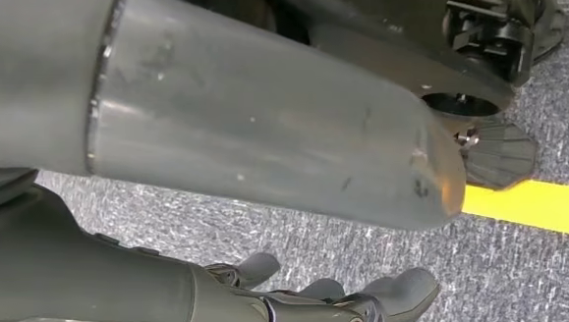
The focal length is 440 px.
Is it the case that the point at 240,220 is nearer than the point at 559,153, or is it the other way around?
the point at 559,153

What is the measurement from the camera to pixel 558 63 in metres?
0.519

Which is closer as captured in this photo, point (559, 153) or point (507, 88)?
point (507, 88)

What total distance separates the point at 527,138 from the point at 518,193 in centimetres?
6.9

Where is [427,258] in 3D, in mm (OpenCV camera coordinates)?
(196, 133, 581)

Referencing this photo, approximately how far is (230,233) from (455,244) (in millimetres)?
398

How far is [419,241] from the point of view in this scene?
59.2 cm

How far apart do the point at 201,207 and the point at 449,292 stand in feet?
1.593

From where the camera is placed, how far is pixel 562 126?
0.505 meters

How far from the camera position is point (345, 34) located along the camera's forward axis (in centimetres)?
17.9

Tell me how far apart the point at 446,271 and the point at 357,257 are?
13.4 cm

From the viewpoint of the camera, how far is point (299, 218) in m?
0.715

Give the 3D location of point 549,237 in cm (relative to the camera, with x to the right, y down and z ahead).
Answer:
(31.6, 9.1, 49.4)

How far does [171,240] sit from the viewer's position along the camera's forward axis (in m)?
0.895

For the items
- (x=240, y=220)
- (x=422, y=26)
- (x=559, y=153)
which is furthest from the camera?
(x=240, y=220)

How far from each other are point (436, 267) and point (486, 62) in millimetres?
414

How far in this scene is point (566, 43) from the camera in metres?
0.515

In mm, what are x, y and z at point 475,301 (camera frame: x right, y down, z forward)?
(242, 179, 534)

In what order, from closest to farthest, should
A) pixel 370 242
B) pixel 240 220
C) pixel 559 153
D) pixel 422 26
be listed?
pixel 422 26 < pixel 559 153 < pixel 370 242 < pixel 240 220

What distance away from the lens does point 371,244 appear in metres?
0.633

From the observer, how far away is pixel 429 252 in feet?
1.906

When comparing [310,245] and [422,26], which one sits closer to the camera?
[422,26]

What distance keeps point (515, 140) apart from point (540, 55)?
11.3cm
